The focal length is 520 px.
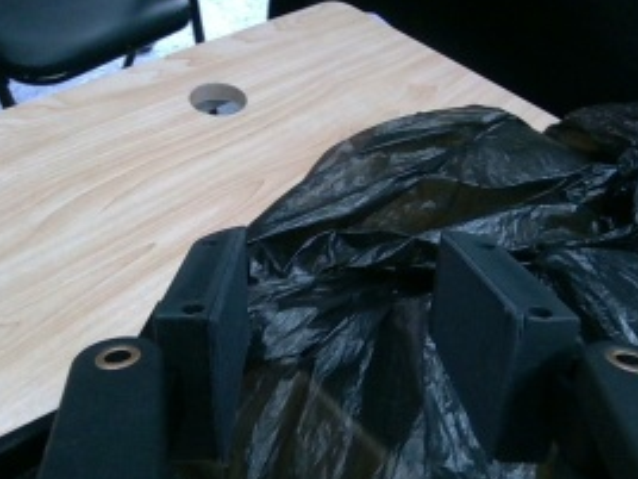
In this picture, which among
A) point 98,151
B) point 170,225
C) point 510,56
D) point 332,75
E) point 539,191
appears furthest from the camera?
point 510,56

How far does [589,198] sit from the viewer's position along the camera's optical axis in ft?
0.59

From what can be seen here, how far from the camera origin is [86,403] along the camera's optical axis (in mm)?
60

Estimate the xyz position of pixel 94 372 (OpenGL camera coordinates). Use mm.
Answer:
(-29, -17, -66)

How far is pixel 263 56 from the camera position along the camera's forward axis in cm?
51.1

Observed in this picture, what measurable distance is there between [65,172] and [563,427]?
0.37m

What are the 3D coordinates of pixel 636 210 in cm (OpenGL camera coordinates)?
(9.9, 0.9, -16.6)

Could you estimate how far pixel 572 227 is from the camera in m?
0.17

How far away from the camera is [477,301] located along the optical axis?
8.7 cm

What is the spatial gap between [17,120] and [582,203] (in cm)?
39.9

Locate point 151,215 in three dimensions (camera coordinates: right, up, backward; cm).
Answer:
(-11.5, 1.6, -34.9)

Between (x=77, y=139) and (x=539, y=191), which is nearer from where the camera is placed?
(x=539, y=191)

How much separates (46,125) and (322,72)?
0.830 ft

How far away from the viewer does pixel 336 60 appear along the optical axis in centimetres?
52.4

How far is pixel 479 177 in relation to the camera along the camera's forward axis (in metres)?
0.18

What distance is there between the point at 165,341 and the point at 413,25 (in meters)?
1.47

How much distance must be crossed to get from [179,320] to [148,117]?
38.4cm

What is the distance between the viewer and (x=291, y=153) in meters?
0.42

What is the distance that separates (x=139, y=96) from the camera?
0.44m

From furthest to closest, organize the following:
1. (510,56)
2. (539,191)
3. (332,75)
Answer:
(510,56) > (332,75) > (539,191)

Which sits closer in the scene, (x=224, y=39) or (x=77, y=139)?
(x=77, y=139)

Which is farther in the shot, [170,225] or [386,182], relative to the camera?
[170,225]

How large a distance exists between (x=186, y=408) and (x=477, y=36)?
140.2 cm
